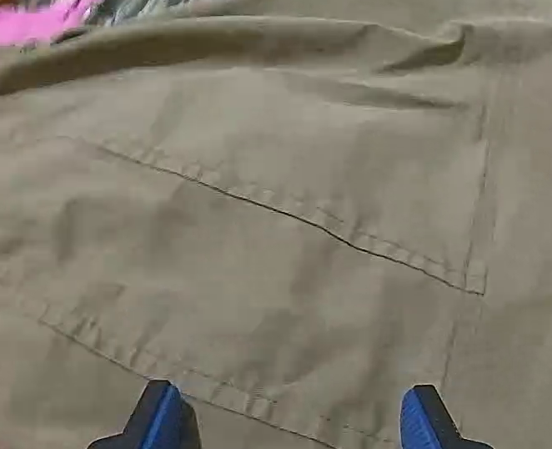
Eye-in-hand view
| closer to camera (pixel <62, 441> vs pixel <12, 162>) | Pixel <62, 441> |
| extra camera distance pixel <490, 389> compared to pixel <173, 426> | 23mm |
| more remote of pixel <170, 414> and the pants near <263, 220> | The pants near <263, 220> |
